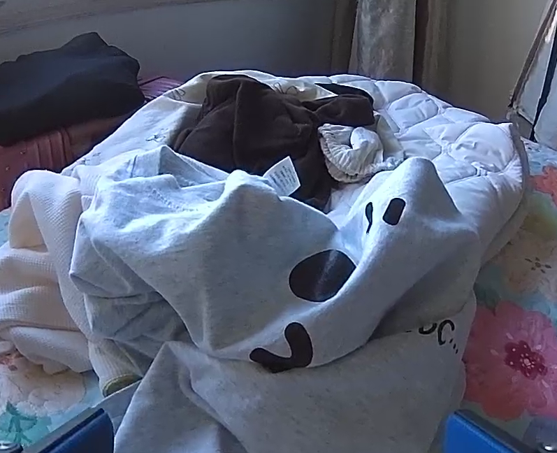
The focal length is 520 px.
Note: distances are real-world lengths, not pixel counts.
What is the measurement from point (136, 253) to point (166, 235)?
2.1cm

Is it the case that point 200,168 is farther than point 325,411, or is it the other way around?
point 200,168

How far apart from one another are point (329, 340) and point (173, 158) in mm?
218

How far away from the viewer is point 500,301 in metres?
0.511

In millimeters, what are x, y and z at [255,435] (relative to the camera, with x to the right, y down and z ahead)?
(-14, 126, 298)

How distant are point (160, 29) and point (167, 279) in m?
1.004

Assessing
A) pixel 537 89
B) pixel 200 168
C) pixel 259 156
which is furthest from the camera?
pixel 537 89

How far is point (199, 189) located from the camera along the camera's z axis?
37.7 cm

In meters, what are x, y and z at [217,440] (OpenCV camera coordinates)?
(-0.039, 0.135, 0.311)

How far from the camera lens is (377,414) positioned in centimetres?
31.7

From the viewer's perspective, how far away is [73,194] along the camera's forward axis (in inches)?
16.79

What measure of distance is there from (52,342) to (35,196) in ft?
0.423

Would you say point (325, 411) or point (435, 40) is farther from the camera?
point (435, 40)

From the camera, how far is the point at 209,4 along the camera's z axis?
4.008 ft

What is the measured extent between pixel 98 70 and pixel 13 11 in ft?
1.068

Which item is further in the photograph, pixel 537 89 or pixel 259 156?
pixel 537 89

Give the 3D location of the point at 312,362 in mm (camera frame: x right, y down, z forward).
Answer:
(20, 78, 296)

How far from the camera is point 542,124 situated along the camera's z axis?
1.167m

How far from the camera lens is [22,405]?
0.367 meters

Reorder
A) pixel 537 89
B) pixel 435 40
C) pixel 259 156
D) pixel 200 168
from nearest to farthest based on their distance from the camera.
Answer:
pixel 200 168 < pixel 259 156 < pixel 537 89 < pixel 435 40

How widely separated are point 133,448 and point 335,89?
2.176 ft

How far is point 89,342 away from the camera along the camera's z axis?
40.0 centimetres

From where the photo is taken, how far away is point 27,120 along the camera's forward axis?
2.171 ft
